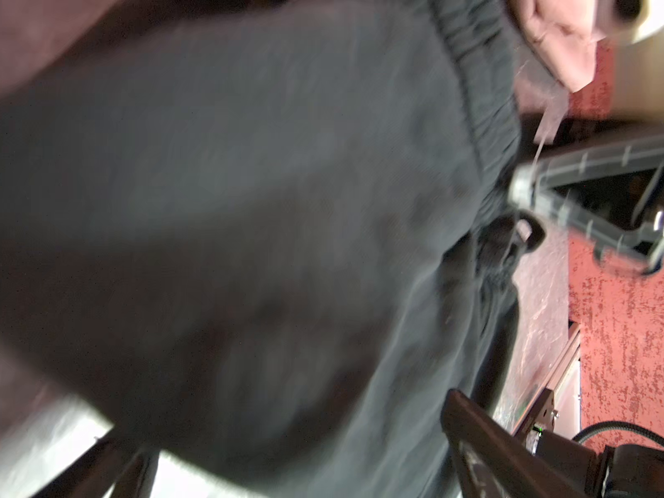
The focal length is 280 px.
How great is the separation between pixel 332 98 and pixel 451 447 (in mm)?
112

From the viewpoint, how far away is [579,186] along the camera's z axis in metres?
0.16

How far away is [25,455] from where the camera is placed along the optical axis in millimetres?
86

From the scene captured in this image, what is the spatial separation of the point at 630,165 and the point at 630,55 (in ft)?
1.75

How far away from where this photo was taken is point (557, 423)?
53.6 centimetres

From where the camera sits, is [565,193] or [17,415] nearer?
[17,415]

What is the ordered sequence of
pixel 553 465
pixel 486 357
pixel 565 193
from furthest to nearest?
1. pixel 553 465
2. pixel 486 357
3. pixel 565 193

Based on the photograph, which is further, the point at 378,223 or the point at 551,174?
the point at 551,174

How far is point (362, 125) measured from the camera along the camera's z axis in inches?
3.88

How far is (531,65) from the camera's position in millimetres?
381

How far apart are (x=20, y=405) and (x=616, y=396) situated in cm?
86.8

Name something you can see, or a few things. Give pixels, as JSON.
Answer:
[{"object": "black shorts", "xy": [254, 237]}]

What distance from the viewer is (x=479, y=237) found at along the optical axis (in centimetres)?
16.4

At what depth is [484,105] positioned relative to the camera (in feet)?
0.42

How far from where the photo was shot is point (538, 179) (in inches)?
6.02

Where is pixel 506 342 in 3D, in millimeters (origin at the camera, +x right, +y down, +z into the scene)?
(110, 56, 193)

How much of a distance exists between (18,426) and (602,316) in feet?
2.64

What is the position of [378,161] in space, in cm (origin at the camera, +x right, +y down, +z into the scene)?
(1.6, -3.0, 10.4)
